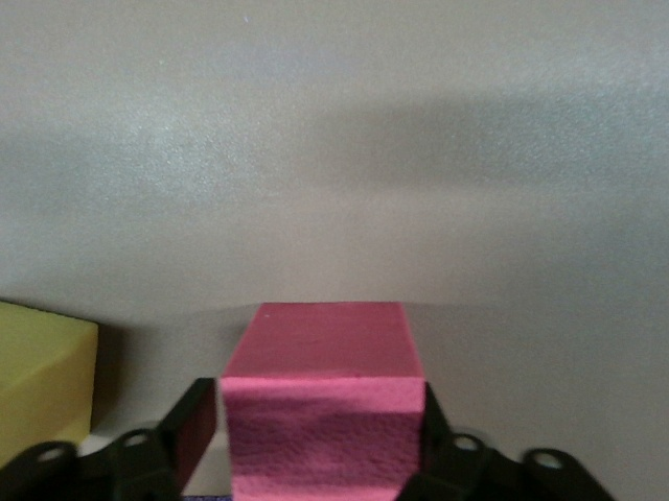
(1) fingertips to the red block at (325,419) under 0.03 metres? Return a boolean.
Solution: false
